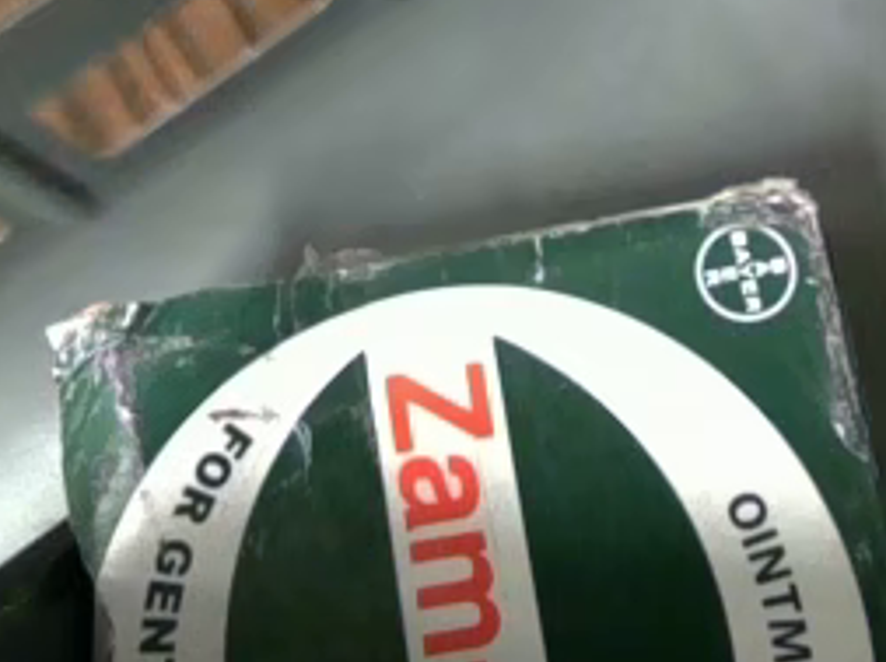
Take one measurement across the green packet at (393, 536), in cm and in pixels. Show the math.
Actual size ≈ 5.3 cm
Opposite edges: (90, 564), (878, 492)
Size in pixels = √((878 − 90)² + (564 − 492)²) = 791 px
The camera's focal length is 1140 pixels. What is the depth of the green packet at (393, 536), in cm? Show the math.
Distance from the camera = focal length × actual size / size in pixels = 1140 × 5.3 / 791 = 7.6 cm
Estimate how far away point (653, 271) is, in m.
0.08
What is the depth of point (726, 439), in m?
0.08
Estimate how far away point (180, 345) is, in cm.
7.8
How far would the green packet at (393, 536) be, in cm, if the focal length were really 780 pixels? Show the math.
Distance from the camera = focal length × actual size / size in pixels = 780 × 5.3 / 791 = 5.2 cm
